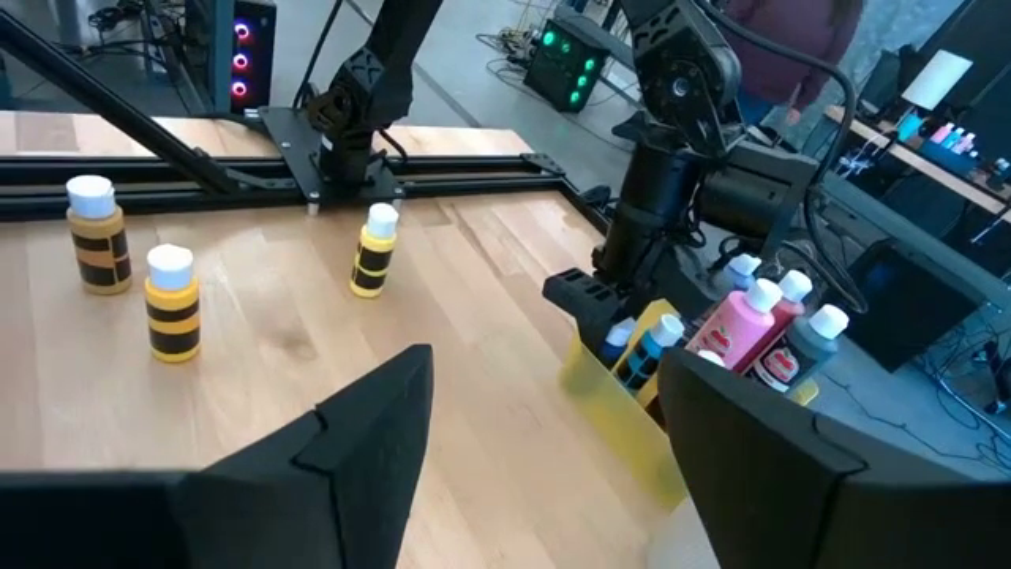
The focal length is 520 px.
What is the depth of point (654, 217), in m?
0.410
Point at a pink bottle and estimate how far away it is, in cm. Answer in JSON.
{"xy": [743, 321], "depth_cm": 49.3}
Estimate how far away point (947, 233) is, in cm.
264.3
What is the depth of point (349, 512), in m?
0.063
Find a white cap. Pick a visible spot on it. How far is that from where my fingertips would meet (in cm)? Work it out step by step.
Where the fingertips would meet: pixel (552, 367), depth ≈ 10.9 cm
White cap: pixel (89, 188), depth ≈ 37.6 cm
Ahead = object depth - fingertip depth = 37.6 - 10.9 = 26.7 cm
Right of the fingertips ≈ -31.7 cm
Down from the fingertips ≈ -8.6 cm
Total distance = √(ahead² + right² + down²) = √(26.7² + (-31.7)² + (-8.6)²) = 42.3 cm
